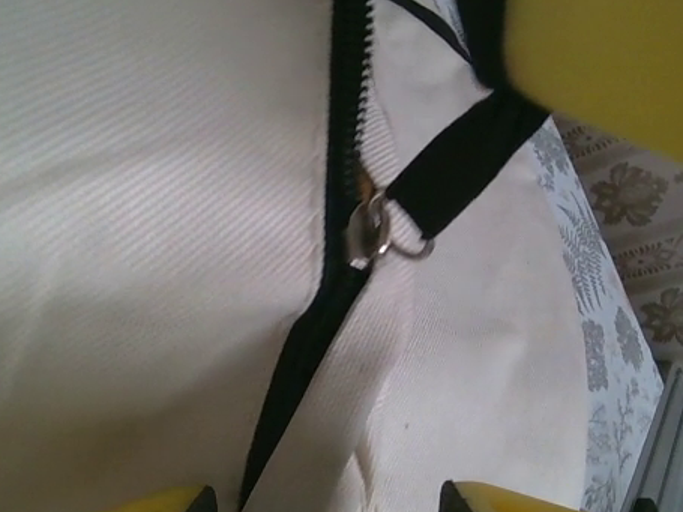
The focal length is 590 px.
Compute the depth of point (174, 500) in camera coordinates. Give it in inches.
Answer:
~3.2 inches.
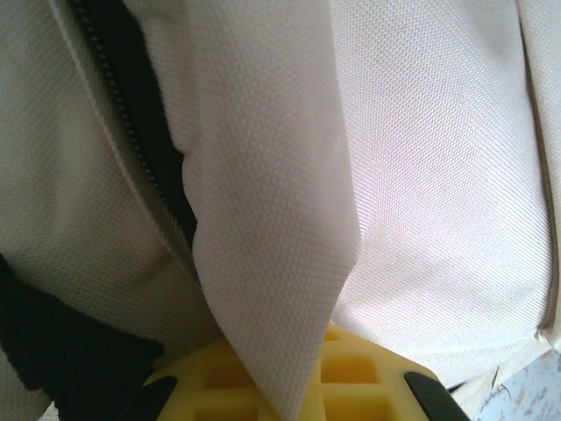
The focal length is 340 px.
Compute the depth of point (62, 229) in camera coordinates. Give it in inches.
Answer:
~2.8 inches.
